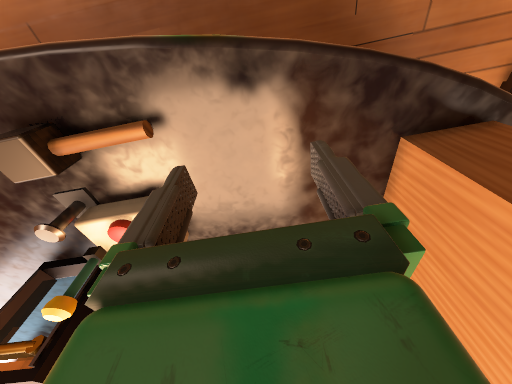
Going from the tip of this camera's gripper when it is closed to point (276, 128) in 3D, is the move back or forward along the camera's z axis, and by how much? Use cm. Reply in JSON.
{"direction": "forward", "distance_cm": 19.0}

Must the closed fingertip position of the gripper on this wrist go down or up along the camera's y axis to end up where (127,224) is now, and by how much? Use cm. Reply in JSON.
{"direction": "down", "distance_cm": 8.1}

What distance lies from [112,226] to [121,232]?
0.064 ft

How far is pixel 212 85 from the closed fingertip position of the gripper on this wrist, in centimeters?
21.5

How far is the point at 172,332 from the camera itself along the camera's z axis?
0.047 metres

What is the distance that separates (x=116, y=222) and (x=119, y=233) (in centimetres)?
2.2

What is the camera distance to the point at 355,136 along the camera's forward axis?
357 millimetres

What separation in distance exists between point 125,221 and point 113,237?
41 millimetres

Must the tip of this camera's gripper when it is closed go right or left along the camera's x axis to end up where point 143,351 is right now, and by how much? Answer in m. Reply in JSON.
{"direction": "left", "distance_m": 0.021}

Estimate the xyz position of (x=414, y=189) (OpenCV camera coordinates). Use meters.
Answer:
(0.286, -0.005, 0.349)

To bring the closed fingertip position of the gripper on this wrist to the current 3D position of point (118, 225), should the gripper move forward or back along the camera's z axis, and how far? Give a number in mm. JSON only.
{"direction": "forward", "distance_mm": 216}

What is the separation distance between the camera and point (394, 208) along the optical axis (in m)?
0.076

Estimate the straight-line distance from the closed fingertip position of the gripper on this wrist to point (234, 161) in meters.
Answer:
0.233

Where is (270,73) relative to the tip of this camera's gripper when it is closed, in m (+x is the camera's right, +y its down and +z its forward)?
(0.027, -0.161, 0.138)

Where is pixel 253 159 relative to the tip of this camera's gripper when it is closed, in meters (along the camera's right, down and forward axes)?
(0.000, -0.046, 0.225)

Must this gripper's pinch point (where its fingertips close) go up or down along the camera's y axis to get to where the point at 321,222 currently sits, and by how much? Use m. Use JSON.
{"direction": "down", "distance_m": 0.028}

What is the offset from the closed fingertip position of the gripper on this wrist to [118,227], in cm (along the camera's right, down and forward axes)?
(-25.7, 8.6, 21.5)

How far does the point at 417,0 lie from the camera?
0.819 meters

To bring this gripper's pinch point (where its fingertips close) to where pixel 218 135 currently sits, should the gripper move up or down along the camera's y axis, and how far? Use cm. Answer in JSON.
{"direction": "up", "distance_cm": 8.3}

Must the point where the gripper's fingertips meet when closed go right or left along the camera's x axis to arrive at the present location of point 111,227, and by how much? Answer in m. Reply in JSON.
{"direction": "left", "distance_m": 0.270}
